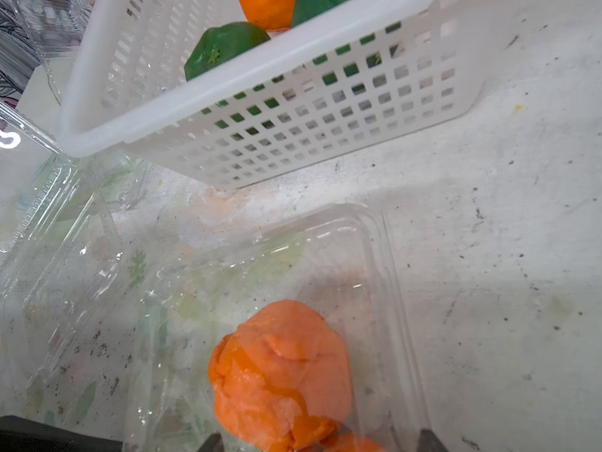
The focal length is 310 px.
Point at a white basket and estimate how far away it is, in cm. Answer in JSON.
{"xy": [315, 101], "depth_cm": 16.4}
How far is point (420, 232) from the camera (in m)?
0.183
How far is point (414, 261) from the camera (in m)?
0.178
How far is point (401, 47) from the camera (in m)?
0.134
